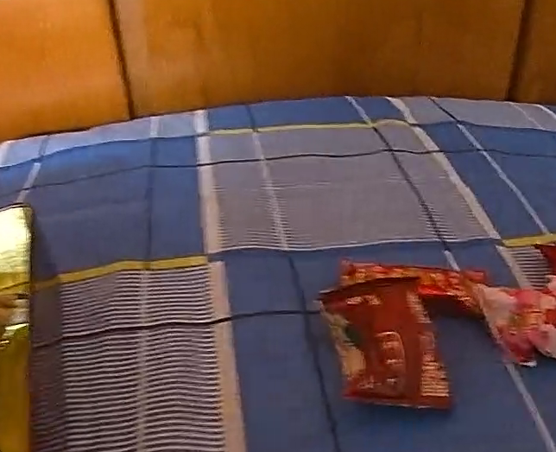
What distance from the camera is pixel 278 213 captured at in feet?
1.082

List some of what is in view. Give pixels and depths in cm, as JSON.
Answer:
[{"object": "checked bedspread", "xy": [448, 442], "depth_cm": 19.8}]

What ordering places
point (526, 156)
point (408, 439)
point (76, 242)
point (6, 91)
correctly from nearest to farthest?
point (408, 439) < point (76, 242) < point (526, 156) < point (6, 91)

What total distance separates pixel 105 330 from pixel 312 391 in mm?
107

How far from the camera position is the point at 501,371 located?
0.756ft

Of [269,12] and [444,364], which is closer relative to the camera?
[444,364]

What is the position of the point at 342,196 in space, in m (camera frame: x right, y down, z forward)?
(0.041, -0.020, 0.346)

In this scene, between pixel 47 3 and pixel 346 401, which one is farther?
pixel 47 3

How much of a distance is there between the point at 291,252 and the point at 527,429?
157mm

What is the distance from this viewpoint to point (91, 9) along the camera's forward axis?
16.74 inches

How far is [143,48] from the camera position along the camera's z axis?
46.2 cm

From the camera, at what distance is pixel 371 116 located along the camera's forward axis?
45.0cm

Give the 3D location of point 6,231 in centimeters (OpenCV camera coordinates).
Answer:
(-14.0, -0.5, 25.4)

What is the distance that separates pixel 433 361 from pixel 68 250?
0.216 meters

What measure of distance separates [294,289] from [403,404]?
91 millimetres

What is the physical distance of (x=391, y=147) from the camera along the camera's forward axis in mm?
404

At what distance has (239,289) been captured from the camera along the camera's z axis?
273mm

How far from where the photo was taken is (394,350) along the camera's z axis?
0.212 meters
